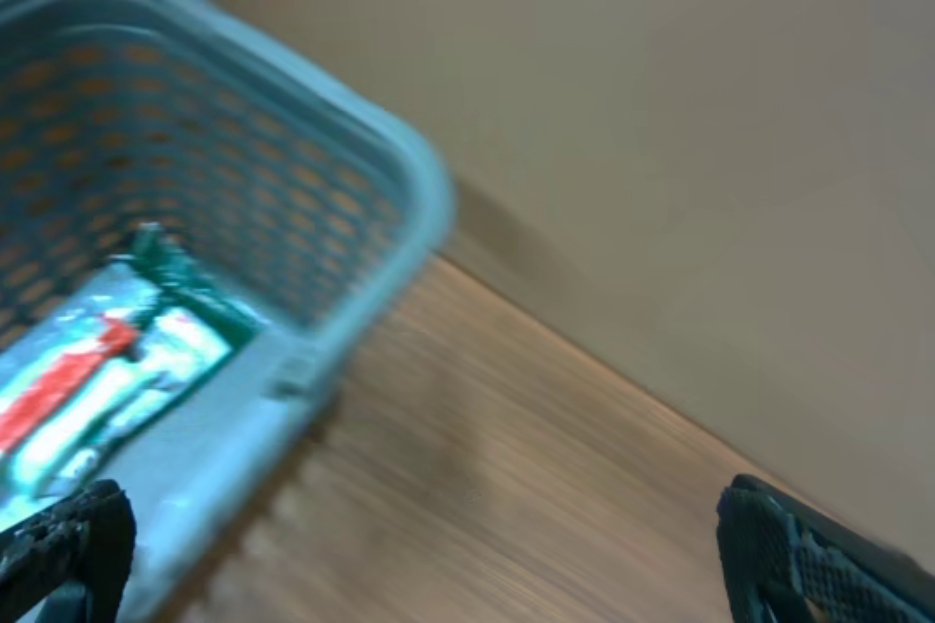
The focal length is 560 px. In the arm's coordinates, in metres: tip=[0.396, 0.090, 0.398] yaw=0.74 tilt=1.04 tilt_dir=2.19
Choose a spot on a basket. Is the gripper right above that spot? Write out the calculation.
Basket: pixel (82, 118)
Going straight down, the gripper lands: below the image
Offset right in the image: about -0.205 m
Offset up in the image: about 0.302 m
Image right, in the arm's axes = (cos(yaw), sin(yaw)) = (cos(0.74), sin(0.74)) = (0.738, 0.674)
Image up, in the arm's axes = (-sin(yaw), cos(yaw)) = (-0.674, 0.738)
Move = offset right * image right + offset up * image up = -0.205 * (0.738, 0.674) + 0.302 * (-0.674, 0.738) = (-0.355, 0.085) m
Target = tip + move = (0.396, 0.090) + (-0.355, 0.085) = (0.041, 0.175) m
Length of the move = sqrt((-0.355)^2 + 0.085^2) = 0.365 m
Lined up (within 0.02 m)? 0.365 >= 0.02, so no
